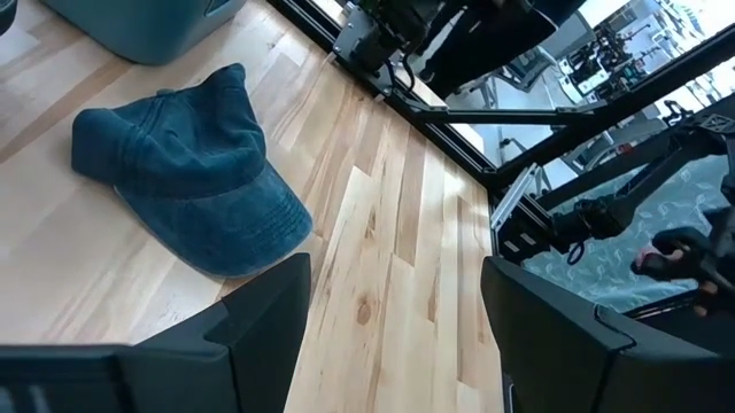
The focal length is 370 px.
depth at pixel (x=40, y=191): 273 mm
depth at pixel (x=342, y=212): 474 mm
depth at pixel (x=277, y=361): 77 mm
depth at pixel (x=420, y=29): 579 mm
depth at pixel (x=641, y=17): 3929 mm
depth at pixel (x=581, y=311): 72 mm
